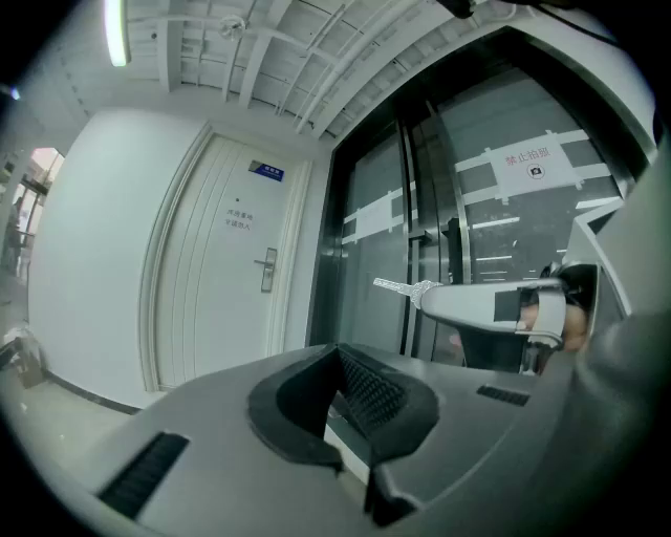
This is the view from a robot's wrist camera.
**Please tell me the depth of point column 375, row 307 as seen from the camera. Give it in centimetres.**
approximately 84.5 cm

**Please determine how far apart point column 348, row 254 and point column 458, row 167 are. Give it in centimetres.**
approximately 85.1 cm

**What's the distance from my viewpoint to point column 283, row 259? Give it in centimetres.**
approximately 116.1 cm

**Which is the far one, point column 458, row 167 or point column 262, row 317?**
point column 262, row 317

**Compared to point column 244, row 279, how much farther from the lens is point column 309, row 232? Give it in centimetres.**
approximately 25.7 cm

